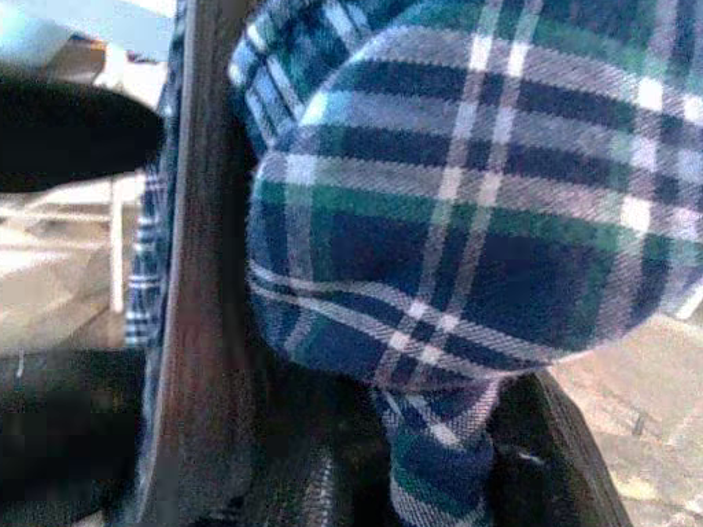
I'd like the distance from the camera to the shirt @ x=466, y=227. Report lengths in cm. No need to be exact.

From where the picture was taken, the shirt @ x=466, y=227 is about 6 centimetres away.

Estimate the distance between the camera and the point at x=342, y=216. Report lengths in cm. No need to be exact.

Seen from the camera, the point at x=342, y=216 lies at a depth of 5 centimetres.

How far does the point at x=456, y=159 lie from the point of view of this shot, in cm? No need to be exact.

From the lens, the point at x=456, y=159 is about 6 centimetres away.

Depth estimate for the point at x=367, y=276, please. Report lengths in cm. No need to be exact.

From where the picture was taken, the point at x=367, y=276 is about 6 centimetres away.

